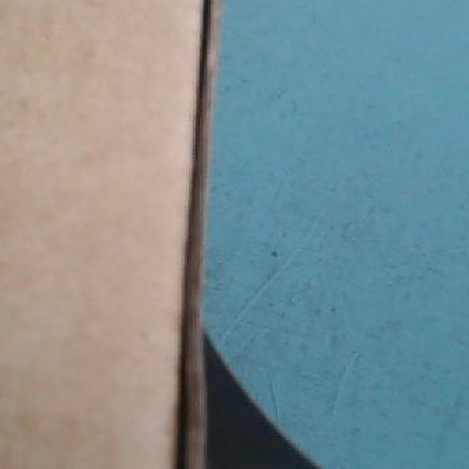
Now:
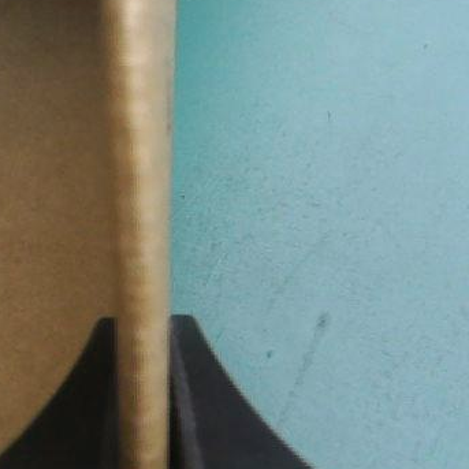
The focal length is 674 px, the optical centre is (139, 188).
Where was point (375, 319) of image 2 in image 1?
out of view
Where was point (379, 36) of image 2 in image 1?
out of view
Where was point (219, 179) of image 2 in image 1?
[329, 226]
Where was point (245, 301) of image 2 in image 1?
[400, 442]
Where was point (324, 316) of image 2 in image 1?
out of view
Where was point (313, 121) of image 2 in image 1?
[457, 136]
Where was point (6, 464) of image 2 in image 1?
on the gripper
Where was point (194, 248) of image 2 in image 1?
[304, 345]
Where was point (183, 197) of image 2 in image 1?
[276, 255]
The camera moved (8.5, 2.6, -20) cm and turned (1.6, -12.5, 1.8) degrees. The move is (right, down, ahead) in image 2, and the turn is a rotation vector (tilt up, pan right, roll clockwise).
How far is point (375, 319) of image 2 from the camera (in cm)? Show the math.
Same point in image 1: out of view, so can't triangulate
Depth: about 41.0 cm
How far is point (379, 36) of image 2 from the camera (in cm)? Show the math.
Same point in image 1: out of view, so can't triangulate
Depth: about 49.2 cm
